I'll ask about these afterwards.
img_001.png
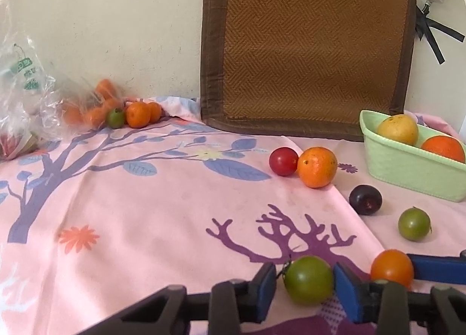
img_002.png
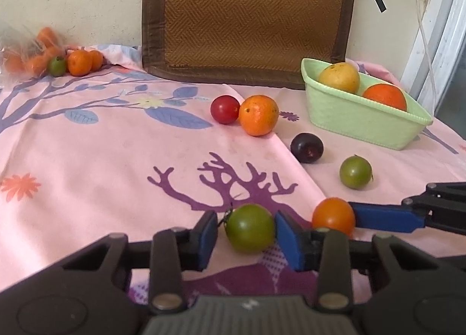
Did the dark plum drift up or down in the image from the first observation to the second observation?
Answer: up
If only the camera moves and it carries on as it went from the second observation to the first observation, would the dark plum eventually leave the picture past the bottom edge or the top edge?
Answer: the bottom edge
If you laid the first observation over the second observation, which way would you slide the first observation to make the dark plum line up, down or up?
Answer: up
